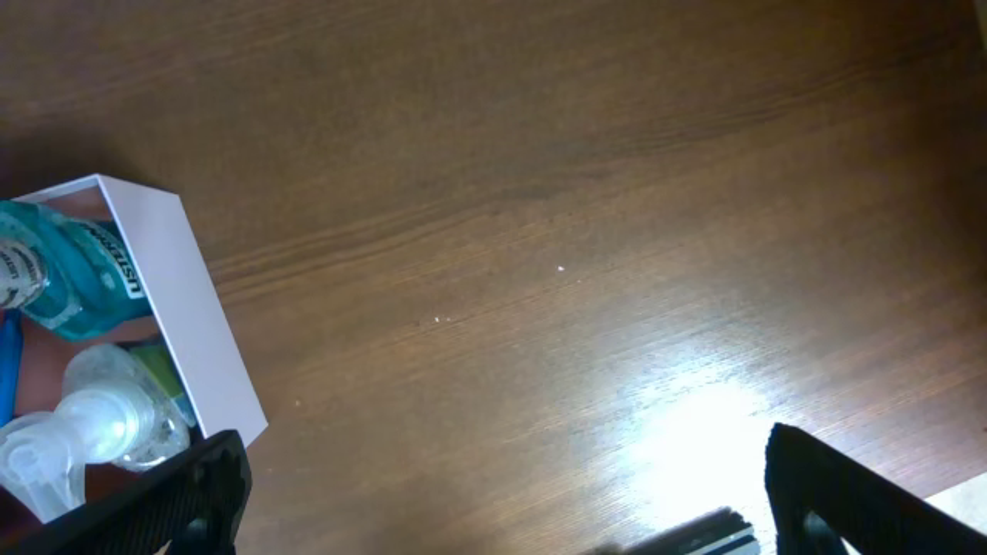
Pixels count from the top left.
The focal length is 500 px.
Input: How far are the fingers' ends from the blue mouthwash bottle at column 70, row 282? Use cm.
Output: 25.8 cm
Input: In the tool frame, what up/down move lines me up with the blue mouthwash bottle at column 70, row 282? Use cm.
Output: down 3.4 cm
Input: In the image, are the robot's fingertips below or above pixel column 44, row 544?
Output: above
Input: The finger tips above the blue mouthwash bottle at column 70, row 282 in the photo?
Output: no
